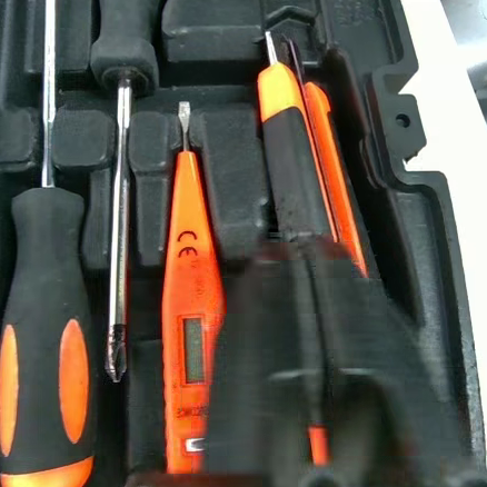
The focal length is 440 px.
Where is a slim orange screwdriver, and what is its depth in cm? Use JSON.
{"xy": [194, 301], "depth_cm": 12.1}
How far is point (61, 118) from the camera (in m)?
0.134
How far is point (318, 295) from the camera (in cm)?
6.9
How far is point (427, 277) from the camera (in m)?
0.129
